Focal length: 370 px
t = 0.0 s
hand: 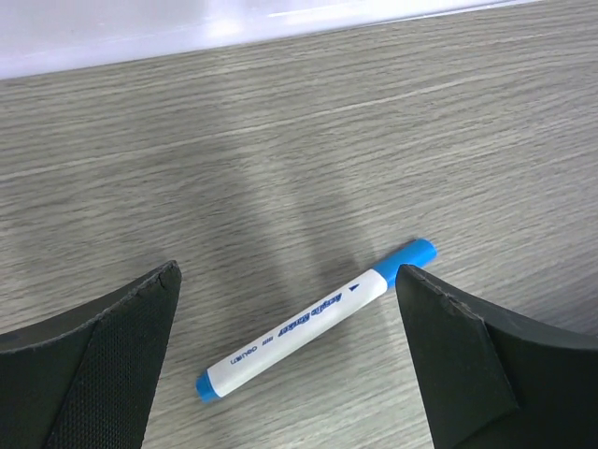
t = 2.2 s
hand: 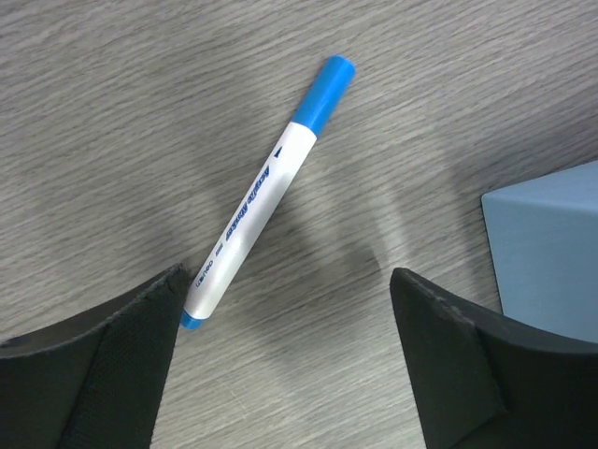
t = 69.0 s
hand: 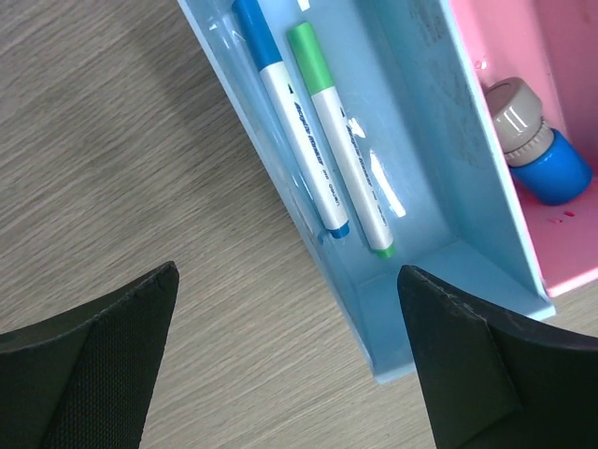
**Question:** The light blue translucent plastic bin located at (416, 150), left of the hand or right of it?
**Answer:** Right

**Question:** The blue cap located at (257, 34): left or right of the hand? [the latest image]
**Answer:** Left

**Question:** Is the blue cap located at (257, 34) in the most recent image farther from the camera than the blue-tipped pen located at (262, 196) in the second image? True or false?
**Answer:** True

